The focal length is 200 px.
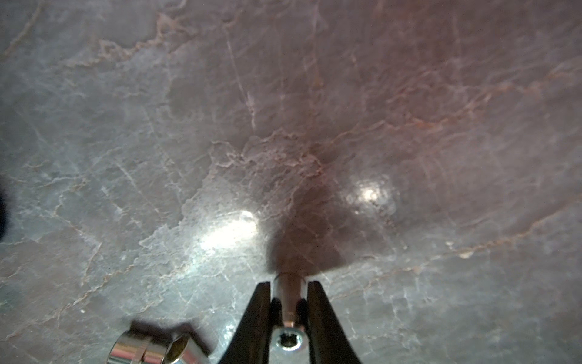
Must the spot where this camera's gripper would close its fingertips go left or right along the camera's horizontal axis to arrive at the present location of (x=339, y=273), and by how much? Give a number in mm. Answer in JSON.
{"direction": "right", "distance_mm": 27}

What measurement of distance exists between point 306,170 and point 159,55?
0.067m

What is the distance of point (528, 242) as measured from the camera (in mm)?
92

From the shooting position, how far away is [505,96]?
0.072 meters

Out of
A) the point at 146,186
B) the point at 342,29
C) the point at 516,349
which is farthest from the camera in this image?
the point at 516,349

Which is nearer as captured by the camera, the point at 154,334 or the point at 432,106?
the point at 432,106

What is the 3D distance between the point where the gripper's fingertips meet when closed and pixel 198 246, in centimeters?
4.9

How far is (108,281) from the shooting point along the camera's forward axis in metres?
0.114

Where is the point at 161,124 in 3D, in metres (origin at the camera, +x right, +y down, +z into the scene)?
(-0.050, -0.020, 0.082)

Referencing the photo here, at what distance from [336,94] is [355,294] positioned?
94 millimetres

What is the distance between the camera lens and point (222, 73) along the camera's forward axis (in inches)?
2.93

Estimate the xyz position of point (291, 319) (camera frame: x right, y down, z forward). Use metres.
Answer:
(0.002, 0.054, 0.083)

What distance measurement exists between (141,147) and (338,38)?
8.6 cm

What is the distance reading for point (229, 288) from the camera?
0.366 feet

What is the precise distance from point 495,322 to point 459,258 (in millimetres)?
50

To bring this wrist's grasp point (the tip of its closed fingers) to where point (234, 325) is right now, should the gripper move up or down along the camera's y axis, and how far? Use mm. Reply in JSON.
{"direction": "down", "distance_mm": 31}

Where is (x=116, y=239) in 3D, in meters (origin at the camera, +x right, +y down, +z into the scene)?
(-0.087, 0.029, 0.104)

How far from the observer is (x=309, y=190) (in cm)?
8.9

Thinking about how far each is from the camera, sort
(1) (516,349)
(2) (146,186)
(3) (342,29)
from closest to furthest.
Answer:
(3) (342,29), (2) (146,186), (1) (516,349)

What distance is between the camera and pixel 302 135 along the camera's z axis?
81 millimetres

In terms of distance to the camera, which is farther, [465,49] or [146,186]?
[146,186]

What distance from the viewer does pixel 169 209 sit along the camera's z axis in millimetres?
96

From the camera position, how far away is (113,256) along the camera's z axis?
10.8cm

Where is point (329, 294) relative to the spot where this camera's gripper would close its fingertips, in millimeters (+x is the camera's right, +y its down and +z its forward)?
(22, 7, 14)

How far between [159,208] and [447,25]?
130 mm

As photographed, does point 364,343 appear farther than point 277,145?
Yes
